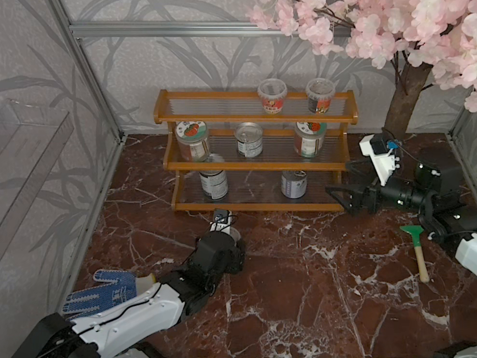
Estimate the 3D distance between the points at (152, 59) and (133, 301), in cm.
73.9
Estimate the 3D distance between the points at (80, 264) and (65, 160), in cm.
28.5
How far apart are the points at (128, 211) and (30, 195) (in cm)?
38.8
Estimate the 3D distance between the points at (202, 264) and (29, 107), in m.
0.52
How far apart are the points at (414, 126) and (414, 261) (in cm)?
53.6
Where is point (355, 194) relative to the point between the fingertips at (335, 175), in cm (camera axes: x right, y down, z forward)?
1.8, 3.0, -9.6
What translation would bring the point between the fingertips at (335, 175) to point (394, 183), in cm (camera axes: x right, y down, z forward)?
9.5, 1.0, -7.8
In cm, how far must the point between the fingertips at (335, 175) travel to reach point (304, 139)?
20.2
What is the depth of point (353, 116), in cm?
84.9
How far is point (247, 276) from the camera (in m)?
0.91
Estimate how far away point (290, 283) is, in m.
0.90
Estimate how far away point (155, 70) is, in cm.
108.0
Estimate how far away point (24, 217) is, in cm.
65.0
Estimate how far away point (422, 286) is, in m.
0.89
